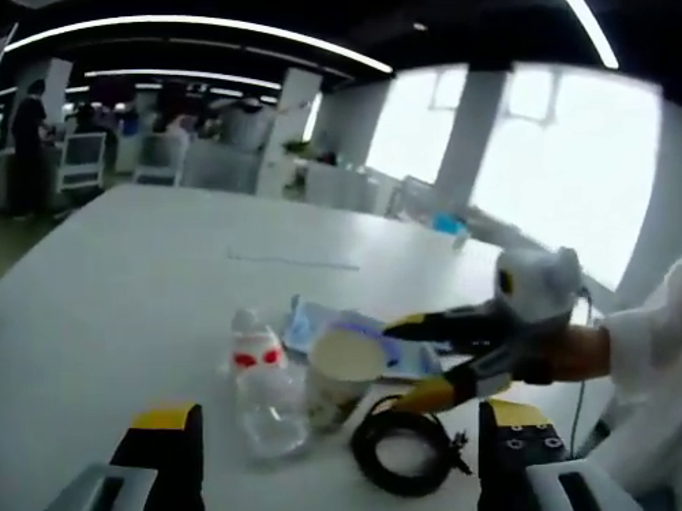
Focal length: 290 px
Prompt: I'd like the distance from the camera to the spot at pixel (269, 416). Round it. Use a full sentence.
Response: The spot at pixel (269, 416) has a depth from the camera of 0.21 m.

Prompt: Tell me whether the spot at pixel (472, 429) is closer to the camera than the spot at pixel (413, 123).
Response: Yep.

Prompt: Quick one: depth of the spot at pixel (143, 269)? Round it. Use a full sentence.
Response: The distance between the lens and the spot at pixel (143, 269) is 0.40 m.

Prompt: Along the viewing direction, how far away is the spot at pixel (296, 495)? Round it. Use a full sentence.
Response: Measured from the camera, the spot at pixel (296, 495) is 0.17 m away.

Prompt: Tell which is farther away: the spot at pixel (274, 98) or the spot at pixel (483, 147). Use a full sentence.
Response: In this photo, of the spot at pixel (274, 98) and the spot at pixel (483, 147), the more distant one is the spot at pixel (274, 98).

